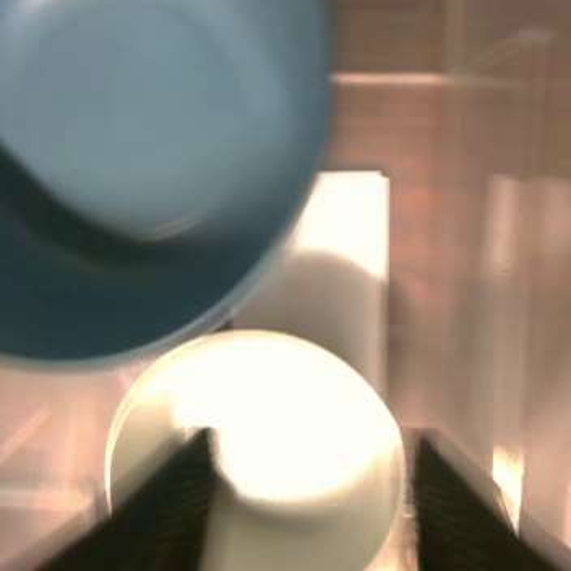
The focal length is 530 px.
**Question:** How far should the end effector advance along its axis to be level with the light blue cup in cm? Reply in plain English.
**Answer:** I'd say 17.2 cm.

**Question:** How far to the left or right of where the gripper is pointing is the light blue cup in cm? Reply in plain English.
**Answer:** About 11.3 cm left, I think.

